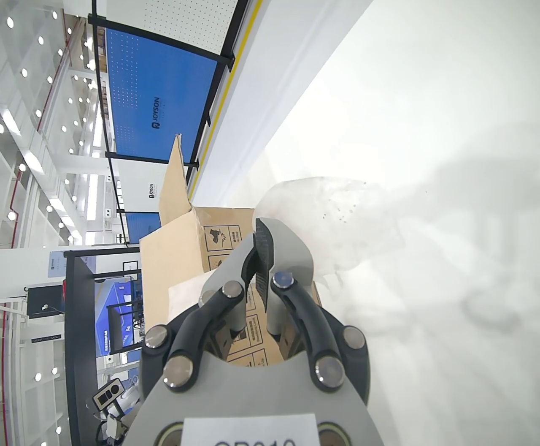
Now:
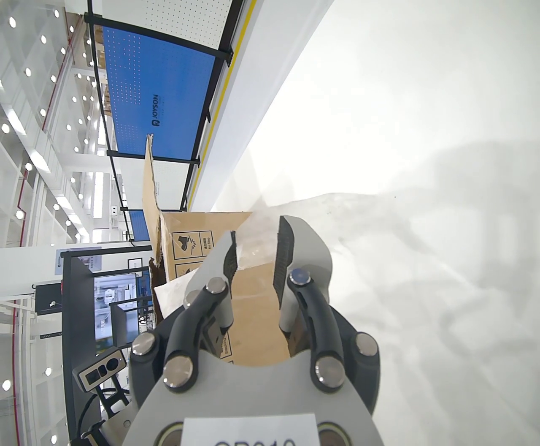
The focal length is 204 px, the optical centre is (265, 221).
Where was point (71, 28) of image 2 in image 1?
[69, 30]
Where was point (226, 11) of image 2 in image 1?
[229, 17]
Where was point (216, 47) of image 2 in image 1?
[218, 52]
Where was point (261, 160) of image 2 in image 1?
[279, 160]
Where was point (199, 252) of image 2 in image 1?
[229, 245]
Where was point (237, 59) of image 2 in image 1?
[239, 64]
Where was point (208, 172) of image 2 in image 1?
[207, 175]
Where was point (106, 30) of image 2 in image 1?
[109, 32]
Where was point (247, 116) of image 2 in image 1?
[249, 120]
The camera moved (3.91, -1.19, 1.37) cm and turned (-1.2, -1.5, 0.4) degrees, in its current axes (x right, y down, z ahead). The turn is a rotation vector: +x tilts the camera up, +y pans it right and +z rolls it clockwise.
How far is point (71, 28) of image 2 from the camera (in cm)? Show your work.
Match in image 1: (69, 30)
Lens distortion: too large to triangulate
Depth ~ 440.1 cm
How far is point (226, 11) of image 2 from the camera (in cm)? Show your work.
Match in image 1: (229, 17)
Lens distortion: too large to triangulate
Depth ~ 124.8 cm
